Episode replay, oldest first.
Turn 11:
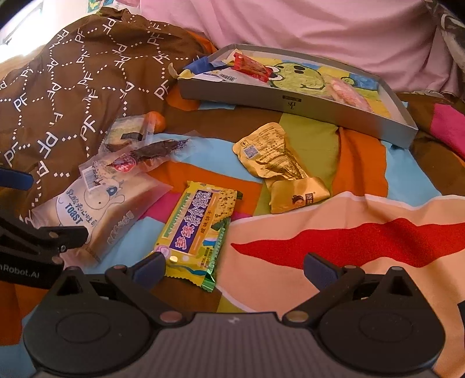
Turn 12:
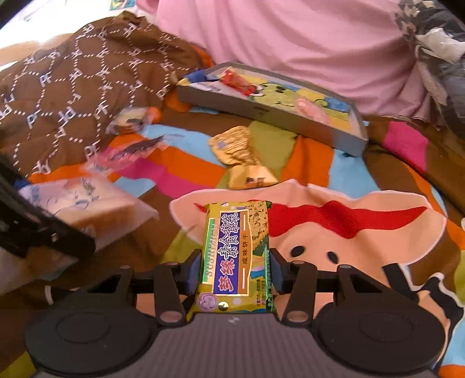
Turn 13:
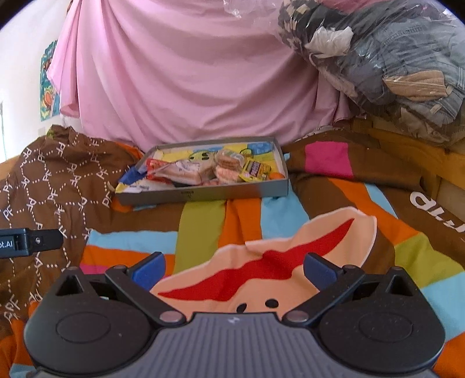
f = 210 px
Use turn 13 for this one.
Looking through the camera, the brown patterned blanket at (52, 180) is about 0.383 m away.
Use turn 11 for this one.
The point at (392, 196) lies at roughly 0.185 m from the camera.
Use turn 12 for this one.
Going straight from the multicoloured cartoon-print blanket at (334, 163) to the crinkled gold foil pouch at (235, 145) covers 0.146 m.
